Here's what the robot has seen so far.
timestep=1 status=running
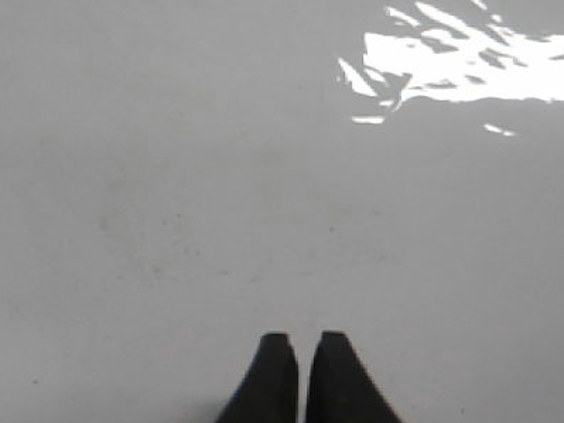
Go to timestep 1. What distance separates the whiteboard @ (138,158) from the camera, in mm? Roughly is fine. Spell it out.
one hundred fifty-seven millimetres

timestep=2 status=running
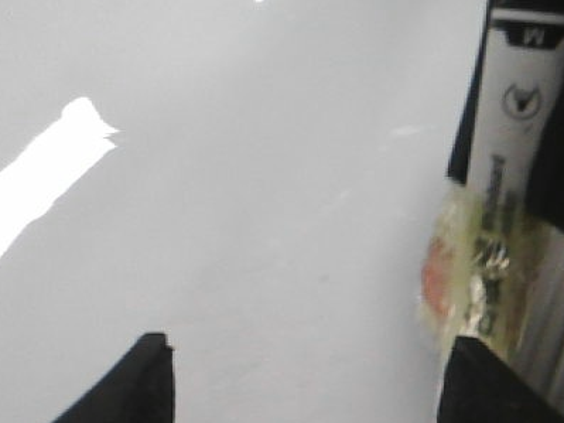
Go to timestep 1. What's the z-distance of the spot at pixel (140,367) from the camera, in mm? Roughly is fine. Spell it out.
one hundred fifty-one millimetres

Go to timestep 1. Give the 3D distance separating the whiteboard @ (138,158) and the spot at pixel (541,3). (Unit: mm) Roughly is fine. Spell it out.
one hundred two millimetres

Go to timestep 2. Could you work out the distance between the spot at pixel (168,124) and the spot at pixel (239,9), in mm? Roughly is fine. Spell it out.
seventy millimetres

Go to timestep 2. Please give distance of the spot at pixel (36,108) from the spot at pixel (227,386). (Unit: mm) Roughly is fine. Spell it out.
one hundred fourteen millimetres

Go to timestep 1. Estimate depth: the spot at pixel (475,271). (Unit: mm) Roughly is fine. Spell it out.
one hundred fifty-six millimetres

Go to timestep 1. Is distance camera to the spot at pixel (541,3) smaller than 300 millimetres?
yes

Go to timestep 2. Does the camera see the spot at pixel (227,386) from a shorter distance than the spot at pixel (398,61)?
yes

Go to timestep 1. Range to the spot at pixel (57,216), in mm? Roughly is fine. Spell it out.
one hundred fifty-six millimetres

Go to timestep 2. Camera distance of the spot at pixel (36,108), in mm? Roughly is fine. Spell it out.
two hundred forty-one millimetres

